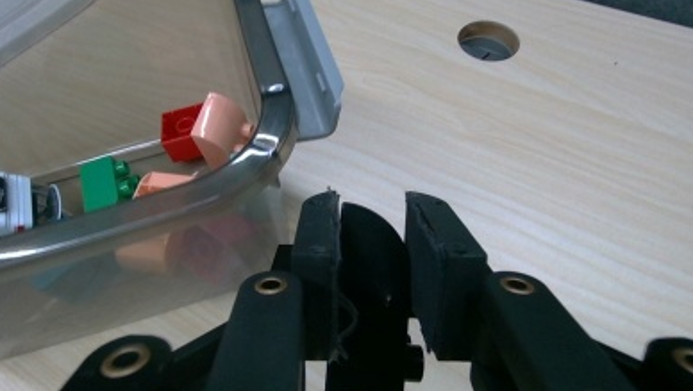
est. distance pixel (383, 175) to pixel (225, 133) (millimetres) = 105
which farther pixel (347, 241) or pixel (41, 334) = pixel (41, 334)
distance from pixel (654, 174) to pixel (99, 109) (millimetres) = 403
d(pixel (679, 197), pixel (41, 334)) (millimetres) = 376
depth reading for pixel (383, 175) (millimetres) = 263
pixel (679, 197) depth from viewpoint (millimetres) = 249
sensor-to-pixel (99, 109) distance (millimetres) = 300
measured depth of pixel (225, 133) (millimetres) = 230
